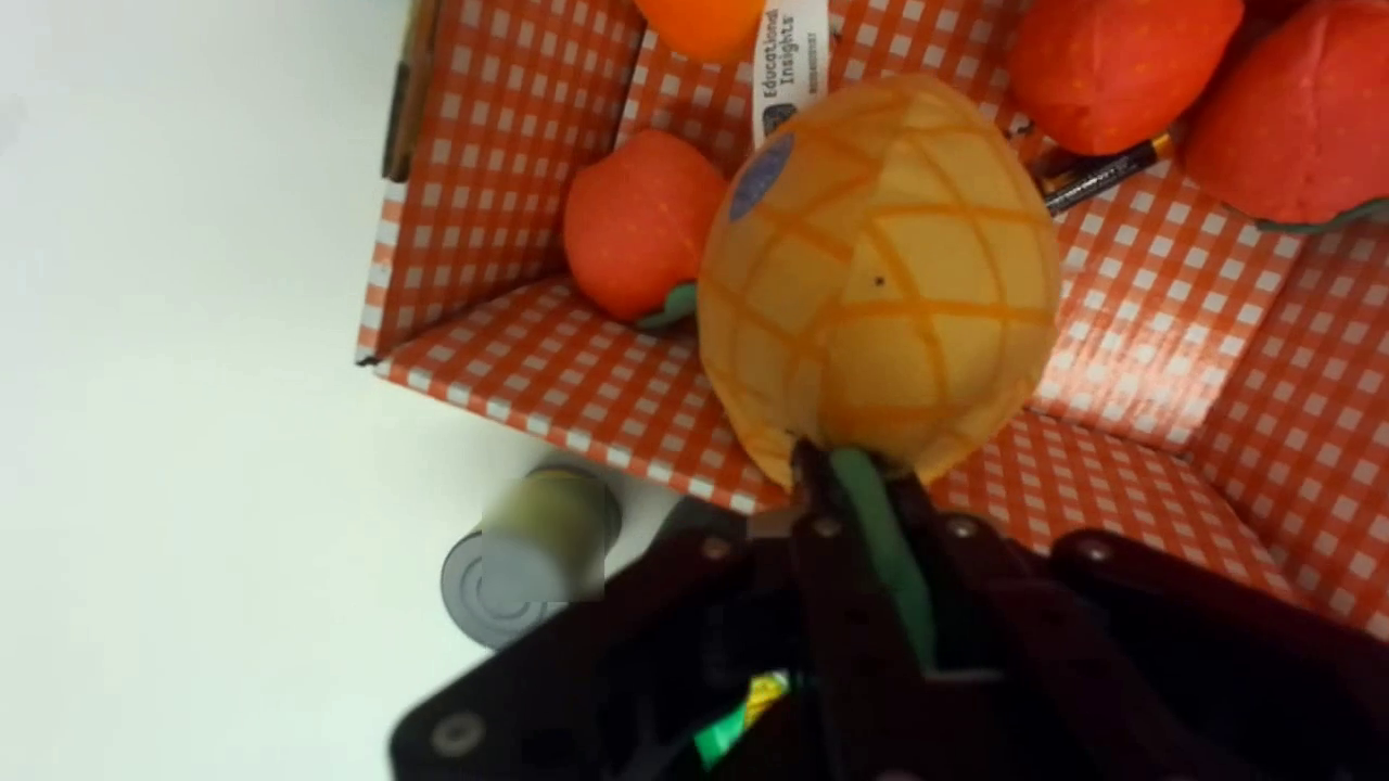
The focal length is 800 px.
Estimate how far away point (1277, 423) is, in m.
0.225
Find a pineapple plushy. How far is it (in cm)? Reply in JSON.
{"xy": [884, 272], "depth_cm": 14.3}
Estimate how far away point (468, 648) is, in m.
0.328
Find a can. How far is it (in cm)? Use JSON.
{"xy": [499, 590], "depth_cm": 24.7}
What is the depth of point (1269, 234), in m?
0.235
